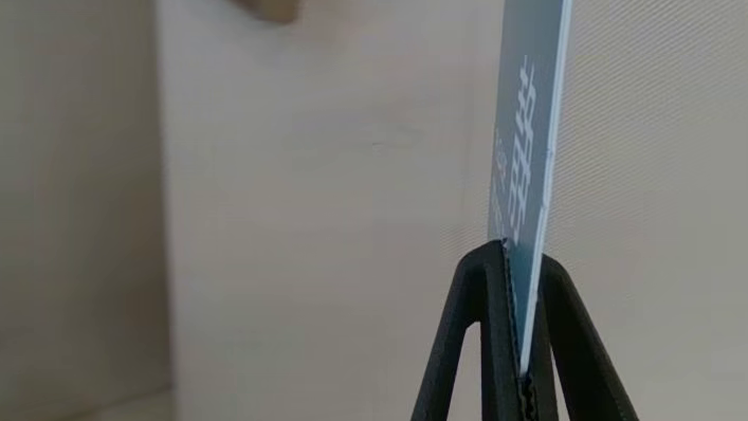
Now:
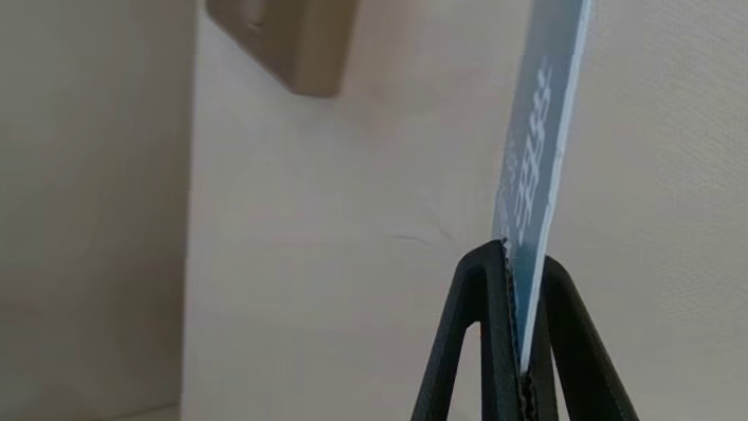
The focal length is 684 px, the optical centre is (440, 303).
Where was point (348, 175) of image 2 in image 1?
[315, 95]
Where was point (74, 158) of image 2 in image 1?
[41, 143]
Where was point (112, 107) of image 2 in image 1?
[73, 89]
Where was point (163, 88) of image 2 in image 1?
[122, 66]
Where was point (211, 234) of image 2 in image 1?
[188, 183]
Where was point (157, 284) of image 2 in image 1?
[135, 266]
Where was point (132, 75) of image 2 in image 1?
[90, 55]
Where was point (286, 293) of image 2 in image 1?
[267, 227]
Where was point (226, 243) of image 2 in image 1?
[205, 189]
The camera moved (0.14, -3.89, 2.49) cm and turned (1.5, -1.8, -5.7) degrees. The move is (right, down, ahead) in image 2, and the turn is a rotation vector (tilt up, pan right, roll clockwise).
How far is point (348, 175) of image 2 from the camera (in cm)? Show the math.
Same point in image 1: (315, 95)
Lens distortion: small
Without the rotation = (315, 95) rotated by (-1.5, 1.8, 5.7) degrees = (358, 105)
Parallax in y = 105 - 175 = -70 px
Pixels from centre = 105 - 303 = -198 px
Depth = (focal length * move down - pixels from centre * move ahead) / parallax = (684 * (-3.89) - (-198) * 2.49) / (-70) = (-2660.76 - (-493.02)) / (-70) = -2167.74 / (-70) = 31.0 cm
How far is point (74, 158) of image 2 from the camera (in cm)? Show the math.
Same point in image 1: (41, 143)
Lens distortion: small
Without the rotation = (41, 143) rotated by (-1.5, 1.8, 5.7) degrees = (88, 128)
Parallax in y = 128 - 158 = -30 px
Pixels from centre = 128 - 303 = -175 px
Depth = (focal length * move down - pixels from centre * move ahead) / parallax = (684 * (-3.89) - (-175) * 2.49) / (-30) = (-2660.76 - (-435.75)) / (-30) = -2225.01 / (-30) = 74.2 cm
